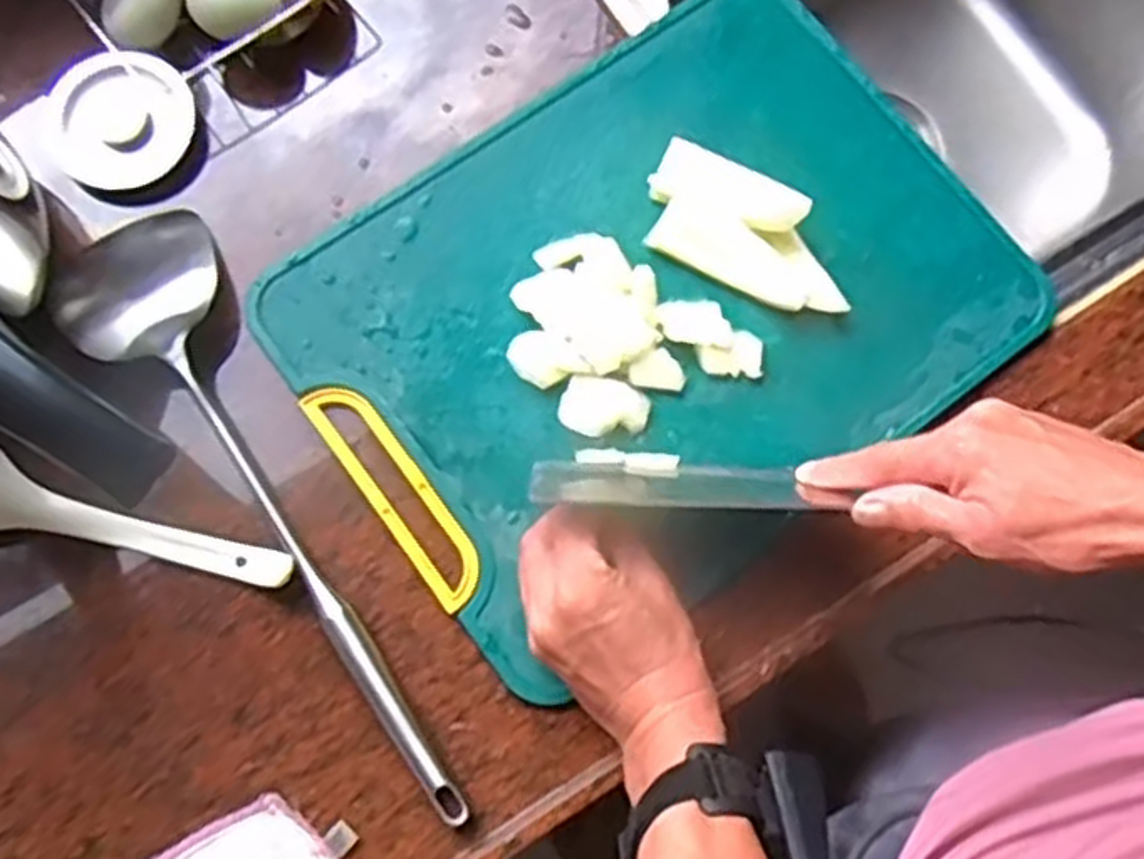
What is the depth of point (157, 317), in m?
0.556
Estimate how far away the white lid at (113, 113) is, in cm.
62.5
